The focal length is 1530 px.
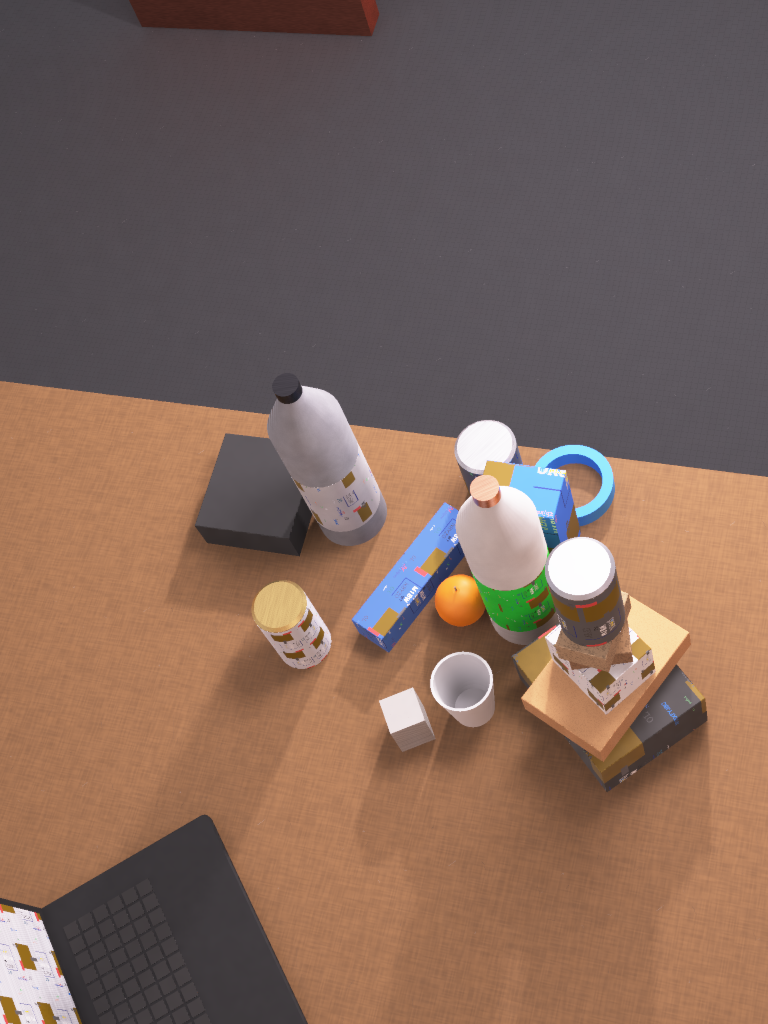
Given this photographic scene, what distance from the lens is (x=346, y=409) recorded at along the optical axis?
3082 millimetres

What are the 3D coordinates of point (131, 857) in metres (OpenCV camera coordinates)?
(-0.292, 0.400, 1.773)

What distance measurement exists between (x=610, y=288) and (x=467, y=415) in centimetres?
39.4

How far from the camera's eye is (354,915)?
1.696 metres

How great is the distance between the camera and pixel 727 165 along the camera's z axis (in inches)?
124.03

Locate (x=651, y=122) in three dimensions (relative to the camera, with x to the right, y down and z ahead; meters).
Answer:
(0.567, -0.825, 3.245)

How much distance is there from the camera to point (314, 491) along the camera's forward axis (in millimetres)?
1788

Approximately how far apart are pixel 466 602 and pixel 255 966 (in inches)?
18.52

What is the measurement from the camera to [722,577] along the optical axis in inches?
70.20

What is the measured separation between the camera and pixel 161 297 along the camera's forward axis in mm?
3321

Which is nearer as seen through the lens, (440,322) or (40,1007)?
(40,1007)

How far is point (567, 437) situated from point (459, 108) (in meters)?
0.887

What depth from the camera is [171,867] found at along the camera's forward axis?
69.14 inches

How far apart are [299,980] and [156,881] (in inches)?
8.07

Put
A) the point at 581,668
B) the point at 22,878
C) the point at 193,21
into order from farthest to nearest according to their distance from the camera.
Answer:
the point at 193,21, the point at 22,878, the point at 581,668

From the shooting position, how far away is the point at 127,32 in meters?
3.727

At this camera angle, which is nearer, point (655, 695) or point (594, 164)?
point (655, 695)

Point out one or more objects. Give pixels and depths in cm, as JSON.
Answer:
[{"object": "block", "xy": [407, 719], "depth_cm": 172.0}]
